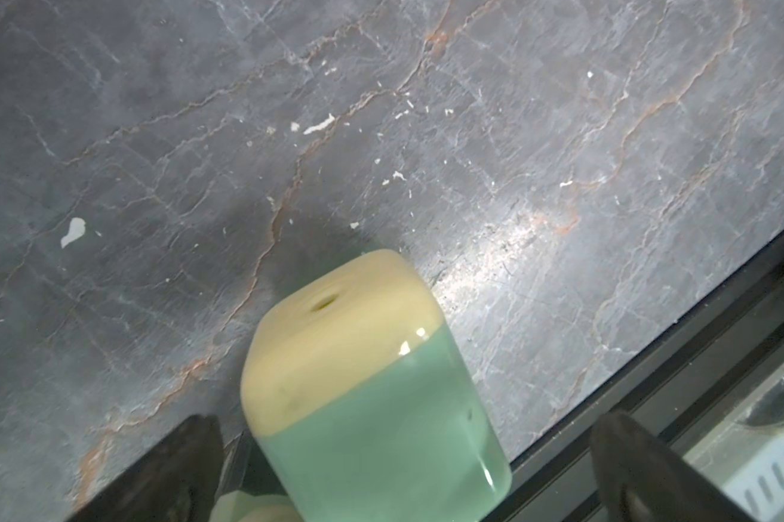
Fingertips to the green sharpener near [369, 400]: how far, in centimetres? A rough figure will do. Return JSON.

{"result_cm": 1}

